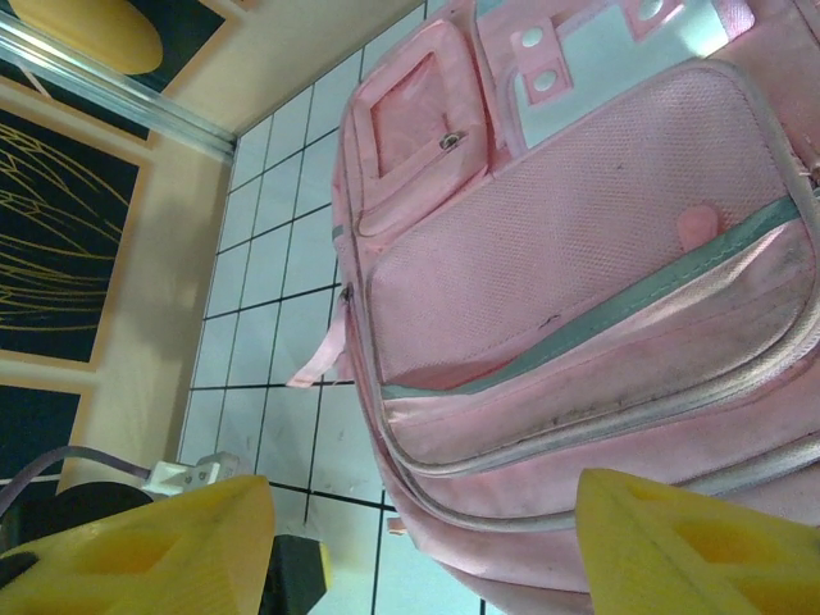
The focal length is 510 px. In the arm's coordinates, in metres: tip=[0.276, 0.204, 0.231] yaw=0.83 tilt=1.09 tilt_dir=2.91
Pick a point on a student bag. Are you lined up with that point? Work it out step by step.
Student bag: at (577, 256)
Going straight down, the gripper lands at: (666, 512)
Offset right in the image ~ -0.016 m
Offset up in the image ~ 0.110 m
Image right, in the arm's axes = (cos(yaw), sin(yaw)) = (cos(0.83), sin(0.83)) = (0.675, 0.738)
Image up, in the arm's axes = (-sin(yaw), cos(yaw)) = (-0.738, 0.675)
Move = offset right * image right + offset up * image up = -0.016 * (0.675, 0.738) + 0.110 * (-0.738, 0.675) = (-0.092, 0.062) m
New position = tip + move = (0.276, 0.204) + (-0.092, 0.062) = (0.184, 0.266) m
Distance to move = sqrt((-0.092)**2 + 0.062**2) = 0.111 m
Lined up (within 0.02 m)? 0.111 >= 0.02, so no
